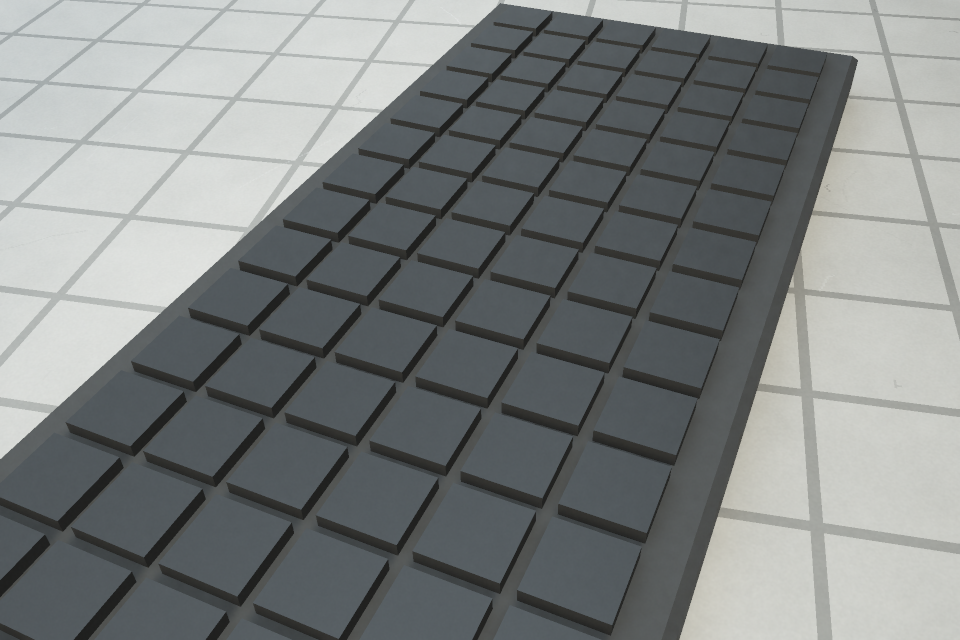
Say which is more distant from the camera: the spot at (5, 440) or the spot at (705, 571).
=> the spot at (5, 440)
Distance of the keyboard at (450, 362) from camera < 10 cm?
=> no
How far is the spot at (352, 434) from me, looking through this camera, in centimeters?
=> 17.6 cm
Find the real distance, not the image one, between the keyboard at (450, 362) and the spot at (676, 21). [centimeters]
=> 22.9 cm
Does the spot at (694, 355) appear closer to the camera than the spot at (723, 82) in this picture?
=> yes
